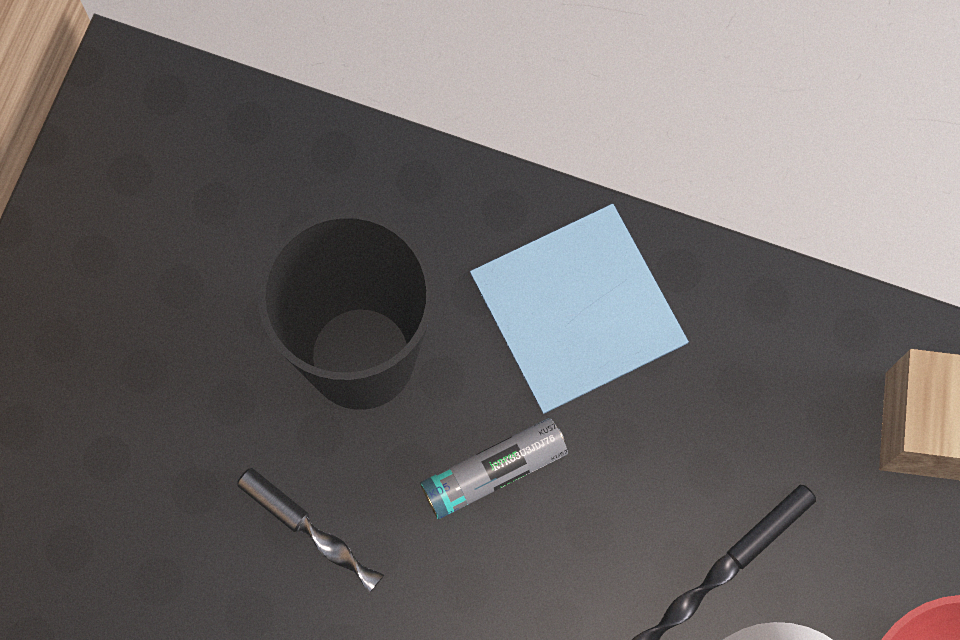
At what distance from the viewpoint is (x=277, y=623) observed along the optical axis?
2.476 ft

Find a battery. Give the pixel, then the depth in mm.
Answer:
[494,468], 755 mm

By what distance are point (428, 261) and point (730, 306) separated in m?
0.141

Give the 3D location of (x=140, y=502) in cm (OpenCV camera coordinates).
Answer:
(-15.2, 8.2, 76.8)

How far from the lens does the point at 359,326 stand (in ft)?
2.580

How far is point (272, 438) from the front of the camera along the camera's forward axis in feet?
2.548

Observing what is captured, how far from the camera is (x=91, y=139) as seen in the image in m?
0.814

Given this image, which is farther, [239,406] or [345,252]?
[239,406]

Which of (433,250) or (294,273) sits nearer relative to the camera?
(294,273)

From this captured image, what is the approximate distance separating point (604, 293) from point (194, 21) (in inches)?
42.63

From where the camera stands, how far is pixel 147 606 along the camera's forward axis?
75.6cm

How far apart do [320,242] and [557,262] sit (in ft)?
0.437

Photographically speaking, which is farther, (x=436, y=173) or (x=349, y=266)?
(x=436, y=173)

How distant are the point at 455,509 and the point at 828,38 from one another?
3.758ft

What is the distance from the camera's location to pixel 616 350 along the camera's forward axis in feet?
2.580

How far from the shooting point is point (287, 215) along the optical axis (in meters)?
0.805

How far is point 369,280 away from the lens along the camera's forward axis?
0.754 metres

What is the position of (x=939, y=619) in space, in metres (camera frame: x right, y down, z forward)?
(0.199, 0.130, 0.744)
